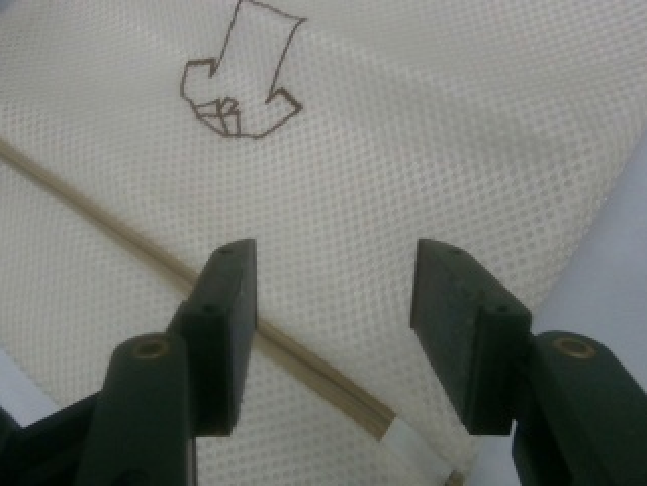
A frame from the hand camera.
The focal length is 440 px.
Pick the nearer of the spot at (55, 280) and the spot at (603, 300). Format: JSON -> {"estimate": "spot at (603, 300)"}
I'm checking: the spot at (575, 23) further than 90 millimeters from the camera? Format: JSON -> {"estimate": true}
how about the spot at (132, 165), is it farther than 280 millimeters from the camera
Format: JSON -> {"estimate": false}
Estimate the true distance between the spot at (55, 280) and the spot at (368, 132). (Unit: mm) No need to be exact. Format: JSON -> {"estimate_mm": 154}
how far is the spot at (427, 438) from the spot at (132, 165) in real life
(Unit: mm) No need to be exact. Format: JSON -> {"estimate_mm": 166}
